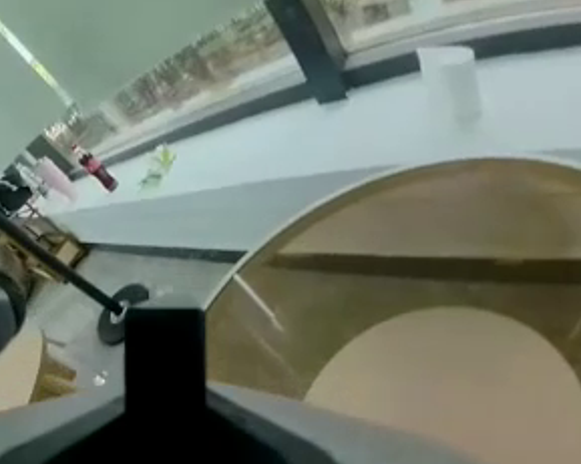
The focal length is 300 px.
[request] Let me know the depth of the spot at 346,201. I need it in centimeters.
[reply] 42.7 cm
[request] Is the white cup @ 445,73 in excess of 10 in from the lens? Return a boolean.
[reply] true
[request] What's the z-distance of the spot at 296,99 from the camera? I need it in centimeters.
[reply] 80.2 cm
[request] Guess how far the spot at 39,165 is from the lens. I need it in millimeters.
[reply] 1112 mm
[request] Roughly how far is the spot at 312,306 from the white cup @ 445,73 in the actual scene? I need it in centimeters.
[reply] 43.2 cm
